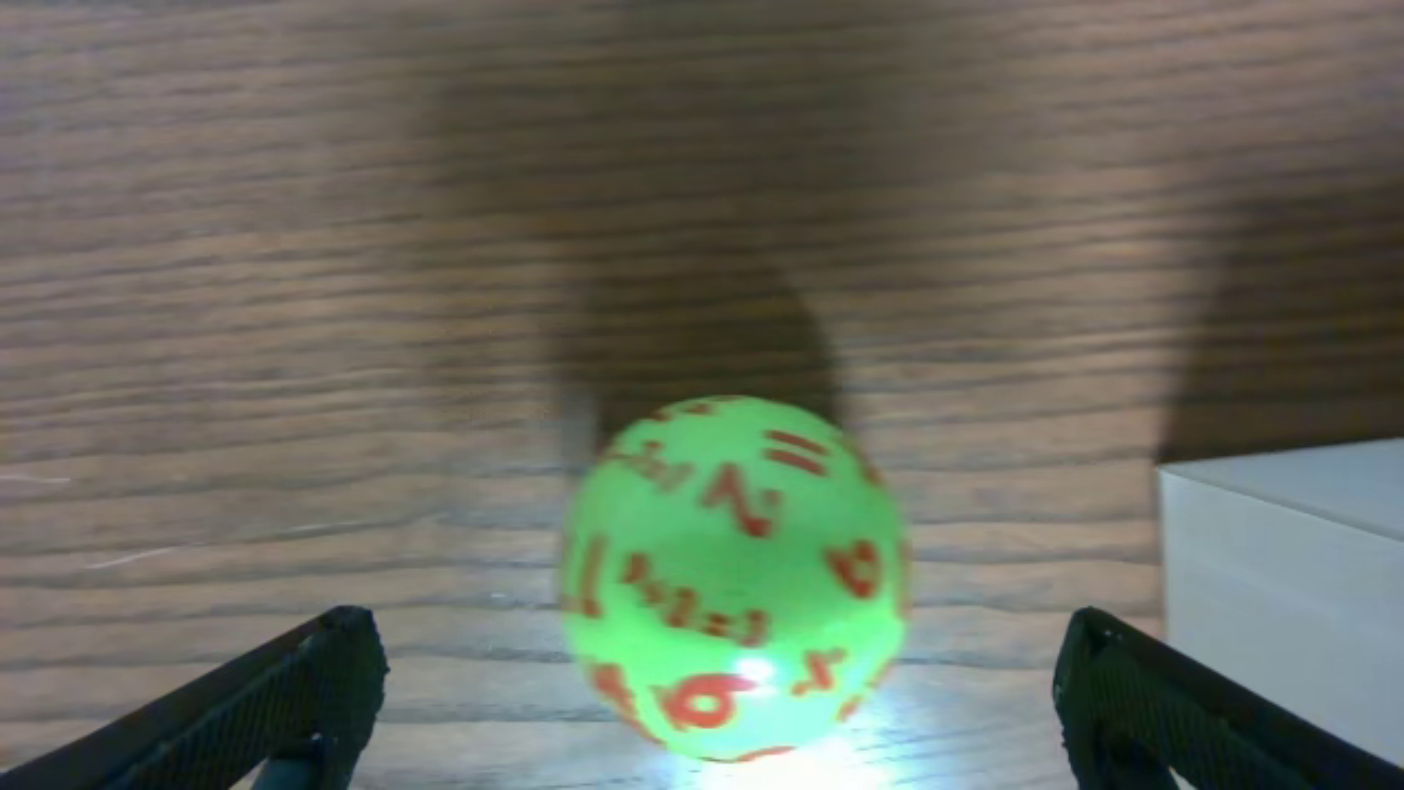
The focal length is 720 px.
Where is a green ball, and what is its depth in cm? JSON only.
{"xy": [733, 567], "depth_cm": 10.6}
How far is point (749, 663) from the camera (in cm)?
10.5
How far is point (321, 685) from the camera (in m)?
0.08
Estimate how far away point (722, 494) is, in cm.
11.0
